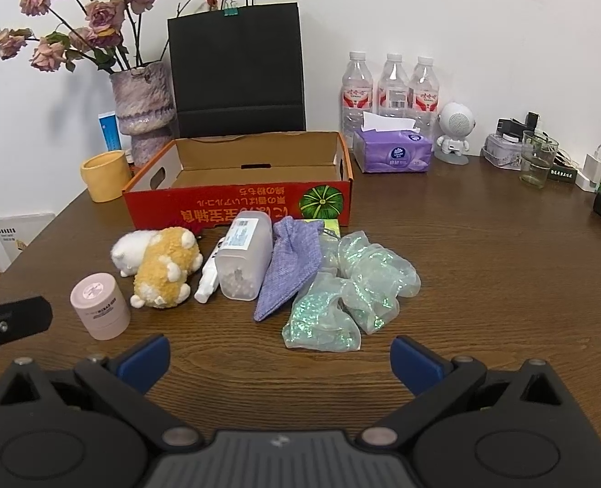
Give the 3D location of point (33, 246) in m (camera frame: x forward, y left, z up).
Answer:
(0.470, 0.478, 0.001)

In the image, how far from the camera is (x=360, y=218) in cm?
49.4

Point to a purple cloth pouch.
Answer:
(290, 268)

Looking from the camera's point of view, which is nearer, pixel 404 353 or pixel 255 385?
pixel 404 353

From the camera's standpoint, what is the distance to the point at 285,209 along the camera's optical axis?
457 mm

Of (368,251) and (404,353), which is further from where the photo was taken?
(368,251)

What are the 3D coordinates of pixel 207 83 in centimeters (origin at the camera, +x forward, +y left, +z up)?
(58.2, 17.4, 31.1)

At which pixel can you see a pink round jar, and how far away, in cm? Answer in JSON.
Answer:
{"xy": [100, 305], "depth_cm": 28.7}

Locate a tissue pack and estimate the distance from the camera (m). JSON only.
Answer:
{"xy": [393, 152], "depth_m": 0.600}

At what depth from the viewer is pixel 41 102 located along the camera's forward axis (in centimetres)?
69.7

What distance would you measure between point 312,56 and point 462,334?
0.616 metres

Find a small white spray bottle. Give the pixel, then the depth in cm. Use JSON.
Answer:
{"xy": [208, 277], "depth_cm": 35.4}

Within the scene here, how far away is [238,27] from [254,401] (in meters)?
0.596

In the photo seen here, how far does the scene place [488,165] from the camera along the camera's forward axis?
68.5cm

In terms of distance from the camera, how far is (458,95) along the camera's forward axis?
0.669m

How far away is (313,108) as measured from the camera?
0.720 meters

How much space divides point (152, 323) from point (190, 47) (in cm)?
51.0

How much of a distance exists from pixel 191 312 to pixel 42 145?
87.6cm

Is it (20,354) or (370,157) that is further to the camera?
(370,157)

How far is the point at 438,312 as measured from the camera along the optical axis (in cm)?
33.5

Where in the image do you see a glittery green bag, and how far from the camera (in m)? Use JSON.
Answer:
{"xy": [349, 293], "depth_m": 0.294}

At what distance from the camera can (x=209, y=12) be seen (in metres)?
0.505

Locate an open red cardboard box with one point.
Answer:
(236, 209)
